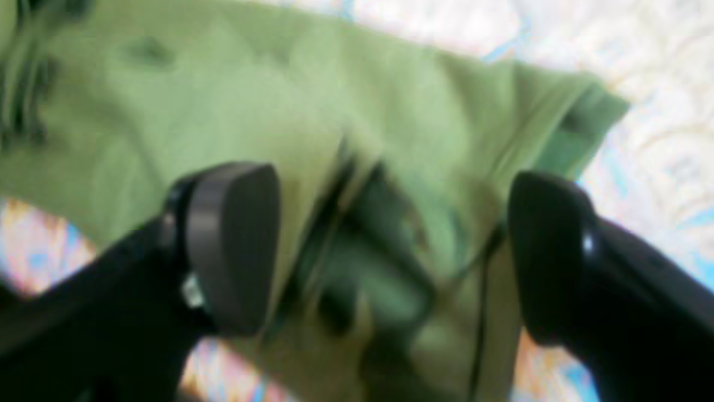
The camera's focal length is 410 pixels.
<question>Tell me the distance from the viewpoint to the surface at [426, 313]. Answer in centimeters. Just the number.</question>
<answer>17.6</answer>
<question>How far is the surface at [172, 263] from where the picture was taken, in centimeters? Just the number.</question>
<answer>7.7</answer>
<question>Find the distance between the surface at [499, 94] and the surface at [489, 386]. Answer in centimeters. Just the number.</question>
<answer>12.1</answer>
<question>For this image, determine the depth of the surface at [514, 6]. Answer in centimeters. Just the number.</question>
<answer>18.1</answer>
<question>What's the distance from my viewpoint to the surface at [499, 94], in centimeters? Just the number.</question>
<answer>16.9</answer>
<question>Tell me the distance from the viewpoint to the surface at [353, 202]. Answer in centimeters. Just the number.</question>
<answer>18.8</answer>
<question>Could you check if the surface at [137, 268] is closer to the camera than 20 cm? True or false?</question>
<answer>true</answer>
